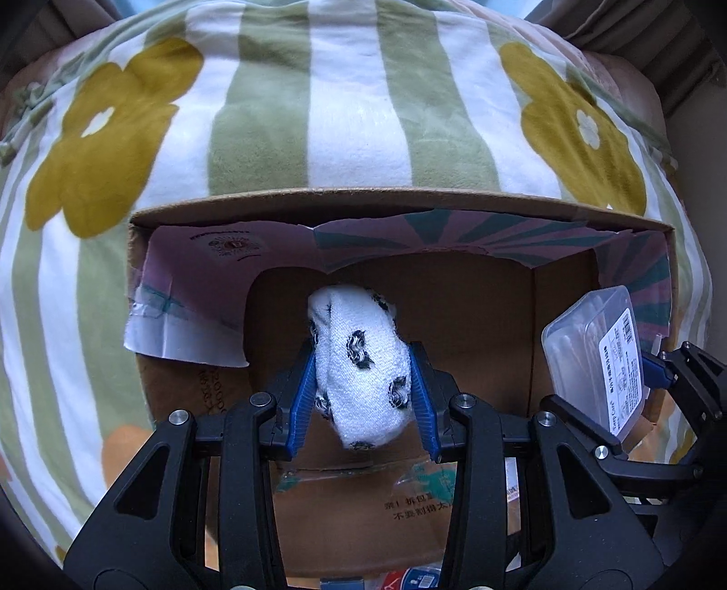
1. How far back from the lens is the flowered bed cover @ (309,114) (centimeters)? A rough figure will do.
about 19 centimeters
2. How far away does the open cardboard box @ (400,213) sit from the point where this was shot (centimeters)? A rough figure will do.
about 10 centimeters
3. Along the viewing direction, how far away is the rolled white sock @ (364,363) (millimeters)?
about 98 millimeters
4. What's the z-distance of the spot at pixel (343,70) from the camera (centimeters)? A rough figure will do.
about 20 centimeters
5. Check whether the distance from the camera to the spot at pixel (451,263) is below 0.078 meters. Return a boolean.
false
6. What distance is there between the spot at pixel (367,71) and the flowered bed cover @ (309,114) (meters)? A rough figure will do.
about 0.08 meters
